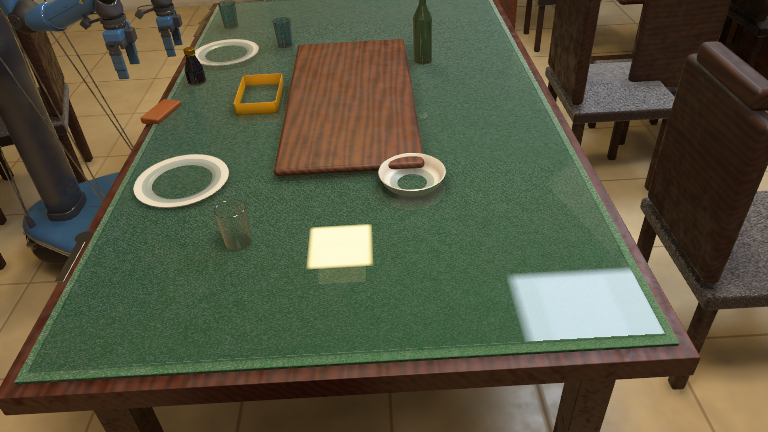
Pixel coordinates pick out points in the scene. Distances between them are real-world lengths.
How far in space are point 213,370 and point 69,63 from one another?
4046 mm

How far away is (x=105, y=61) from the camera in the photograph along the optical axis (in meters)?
4.393

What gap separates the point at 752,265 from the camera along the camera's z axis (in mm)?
1797

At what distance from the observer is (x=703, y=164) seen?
1.669 m

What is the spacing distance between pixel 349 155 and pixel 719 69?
100.0 centimetres

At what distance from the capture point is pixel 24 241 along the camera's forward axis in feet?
9.075

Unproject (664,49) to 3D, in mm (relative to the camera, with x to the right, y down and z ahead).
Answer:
(1256, -746, 2685)

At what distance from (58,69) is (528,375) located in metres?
2.745

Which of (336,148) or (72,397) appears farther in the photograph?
(336,148)

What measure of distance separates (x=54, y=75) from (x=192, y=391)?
2.209 metres

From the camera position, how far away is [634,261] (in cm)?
134.6

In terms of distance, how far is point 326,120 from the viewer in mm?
1858

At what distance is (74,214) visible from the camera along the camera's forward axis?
2437mm

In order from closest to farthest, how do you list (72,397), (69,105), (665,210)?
(72,397) < (665,210) < (69,105)

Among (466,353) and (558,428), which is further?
(558,428)

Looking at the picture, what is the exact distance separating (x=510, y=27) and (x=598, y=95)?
0.535 metres

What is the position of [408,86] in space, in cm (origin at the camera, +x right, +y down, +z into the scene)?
(8.3, -43.6, 201.9)

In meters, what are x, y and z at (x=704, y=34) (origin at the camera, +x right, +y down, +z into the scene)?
(1.416, -0.802, 2.649)

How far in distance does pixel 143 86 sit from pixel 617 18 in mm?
3524

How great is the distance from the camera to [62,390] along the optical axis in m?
1.147

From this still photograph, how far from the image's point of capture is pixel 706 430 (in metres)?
1.870

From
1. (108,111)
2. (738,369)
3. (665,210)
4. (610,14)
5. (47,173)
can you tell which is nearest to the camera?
(665,210)

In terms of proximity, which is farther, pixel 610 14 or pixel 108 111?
pixel 610 14
